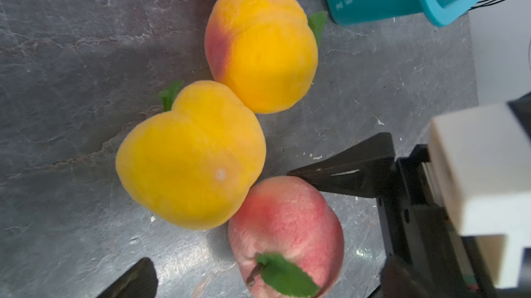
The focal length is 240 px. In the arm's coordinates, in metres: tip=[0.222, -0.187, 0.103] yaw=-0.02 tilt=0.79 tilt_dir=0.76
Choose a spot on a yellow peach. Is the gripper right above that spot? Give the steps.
Yellow peach: at (191, 160)
Where the gripper would land: (190, 213)
Offset right in the image ≈ -0.022 m
Offset up in the image ≈ 0.040 m
Image right, in the arm's axes = (cos(yaw), sin(yaw)) = (cos(-0.02), sin(-0.02)) = (1.000, -0.020)
Image up, in the arm's axes = (-sin(yaw), cos(yaw)) = (0.020, 1.000)
Move = offset right × image right + offset up × image up = -0.022 × (1.000, -0.020) + 0.040 × (0.020, 1.000) = (-0.021, 0.040) m
New position = tip + move = (0.222, -0.187) + (-0.021, 0.040) = (0.201, -0.147) m
Length of the move = √((-0.021)² + 0.040²) = 0.045 m
Lined up (within 0.02 m)? 0.045 ≥ 0.02, so no
